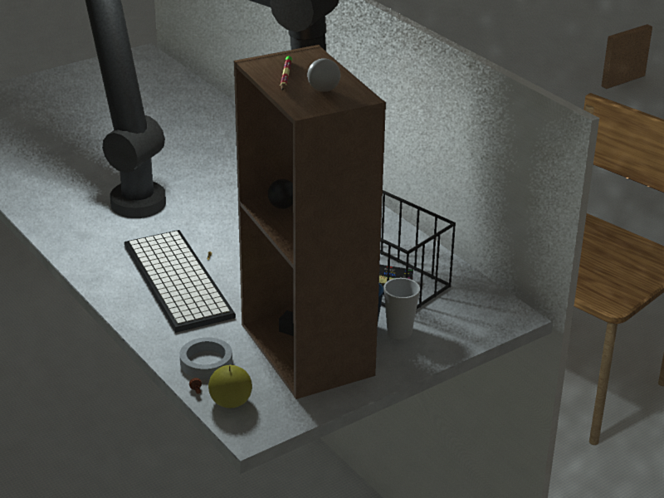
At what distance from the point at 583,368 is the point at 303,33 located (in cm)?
191.2

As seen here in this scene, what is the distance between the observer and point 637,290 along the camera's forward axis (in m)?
3.642

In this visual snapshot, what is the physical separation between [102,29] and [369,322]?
0.909m

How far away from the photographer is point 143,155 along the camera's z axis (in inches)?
115.80

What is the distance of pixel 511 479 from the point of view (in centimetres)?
304.0

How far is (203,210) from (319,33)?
640 mm

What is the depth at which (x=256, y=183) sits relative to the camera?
249.9cm

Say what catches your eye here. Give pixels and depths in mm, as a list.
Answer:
- block (286, 323): 2614 mm
- keyboard (178, 280): 2771 mm

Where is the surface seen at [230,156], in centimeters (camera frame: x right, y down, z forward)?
(-25.5, -23.2, 327.8)

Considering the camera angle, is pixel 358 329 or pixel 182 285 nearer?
pixel 358 329

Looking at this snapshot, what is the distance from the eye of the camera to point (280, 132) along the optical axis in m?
2.465

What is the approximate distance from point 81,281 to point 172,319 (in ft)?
0.854

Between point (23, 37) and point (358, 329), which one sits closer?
point (358, 329)

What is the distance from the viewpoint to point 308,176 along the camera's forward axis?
222.2 cm

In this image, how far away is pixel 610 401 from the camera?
395.7 centimetres

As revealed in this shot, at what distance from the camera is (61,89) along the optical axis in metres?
3.593

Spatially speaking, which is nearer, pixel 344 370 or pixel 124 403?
pixel 344 370

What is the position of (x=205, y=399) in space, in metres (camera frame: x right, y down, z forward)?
(-0.239, 0.284, 2.464)
